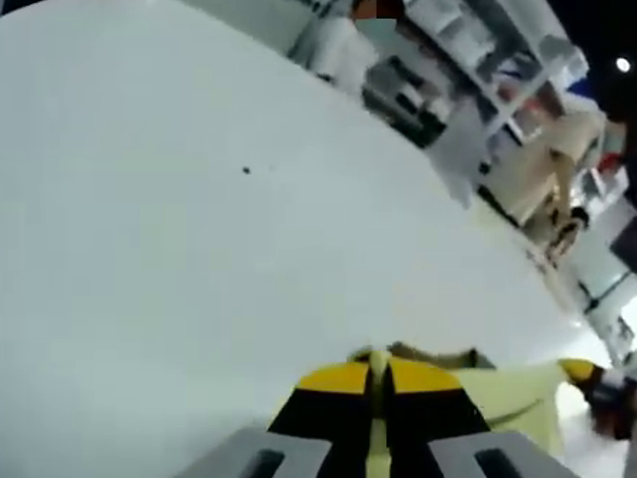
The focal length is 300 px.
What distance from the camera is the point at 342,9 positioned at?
1.87 m

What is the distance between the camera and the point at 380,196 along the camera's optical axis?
18.21 inches

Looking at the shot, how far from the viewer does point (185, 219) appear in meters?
0.21

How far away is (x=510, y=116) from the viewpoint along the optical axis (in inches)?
76.29

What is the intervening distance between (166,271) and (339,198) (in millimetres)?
247

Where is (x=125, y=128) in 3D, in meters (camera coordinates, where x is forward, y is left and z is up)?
(0.225, 0.182, 0.095)

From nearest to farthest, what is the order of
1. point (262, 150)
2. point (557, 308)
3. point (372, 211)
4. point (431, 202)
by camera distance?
1. point (262, 150)
2. point (372, 211)
3. point (431, 202)
4. point (557, 308)

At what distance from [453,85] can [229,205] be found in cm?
288.7

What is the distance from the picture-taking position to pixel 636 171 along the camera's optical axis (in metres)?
2.79

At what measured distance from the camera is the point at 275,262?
0.795ft

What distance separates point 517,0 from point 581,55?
31.38 inches

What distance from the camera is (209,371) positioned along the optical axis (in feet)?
0.50

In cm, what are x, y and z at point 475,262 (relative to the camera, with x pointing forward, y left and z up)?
(54.5, -30.8, -5.0)

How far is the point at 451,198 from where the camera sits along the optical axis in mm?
768

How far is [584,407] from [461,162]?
1.99 meters

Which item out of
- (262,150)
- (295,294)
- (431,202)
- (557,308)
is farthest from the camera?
(557,308)

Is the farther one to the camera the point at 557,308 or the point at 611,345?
the point at 611,345

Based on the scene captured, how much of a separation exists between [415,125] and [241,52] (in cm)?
172.3

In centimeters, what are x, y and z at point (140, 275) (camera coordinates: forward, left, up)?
(16.4, 11.0, -2.3)

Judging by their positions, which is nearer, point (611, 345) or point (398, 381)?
point (398, 381)

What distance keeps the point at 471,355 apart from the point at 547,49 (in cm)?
305.1

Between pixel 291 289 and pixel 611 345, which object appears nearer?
pixel 291 289

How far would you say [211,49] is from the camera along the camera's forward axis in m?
0.46
